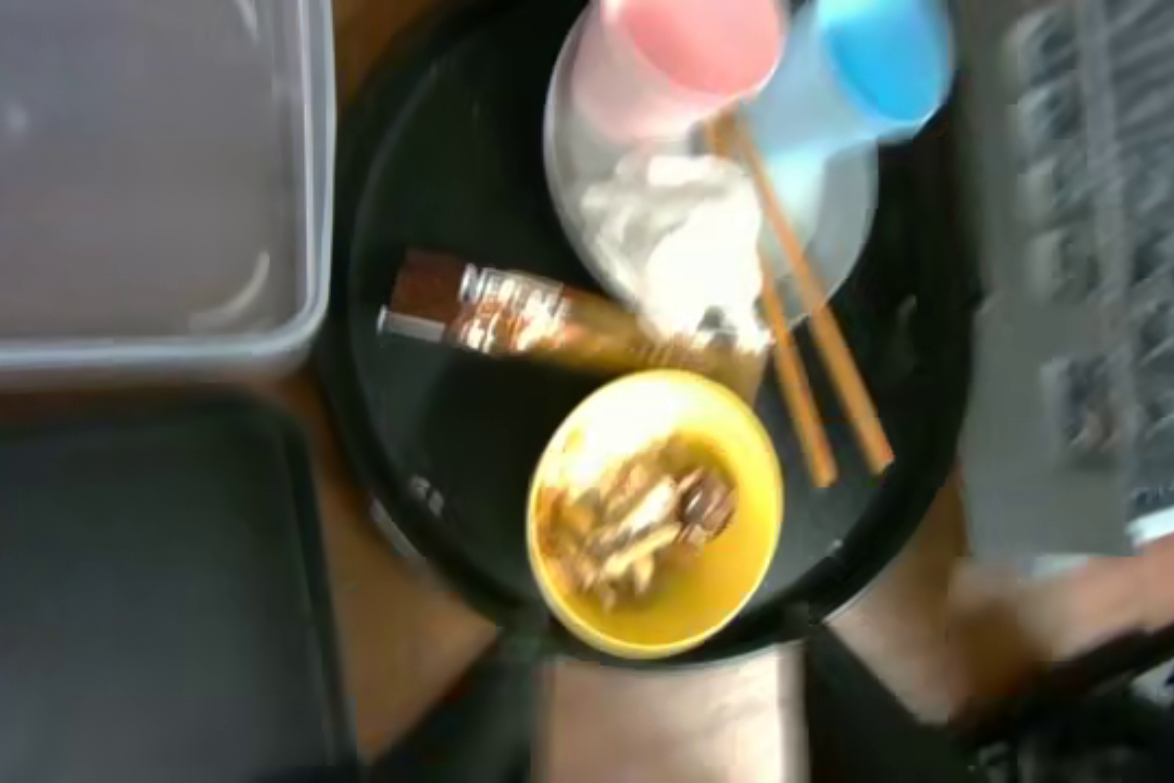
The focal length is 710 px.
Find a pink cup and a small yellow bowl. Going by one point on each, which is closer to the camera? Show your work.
Pink cup: at (677, 55), depth ≈ 28.8 cm
Small yellow bowl: at (657, 403), depth ≈ 32.5 cm
Compare the depths: 28.8 < 32.5
Answer: pink cup
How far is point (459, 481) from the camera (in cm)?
31.4
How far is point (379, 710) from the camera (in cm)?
30.0
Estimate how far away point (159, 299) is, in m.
0.27
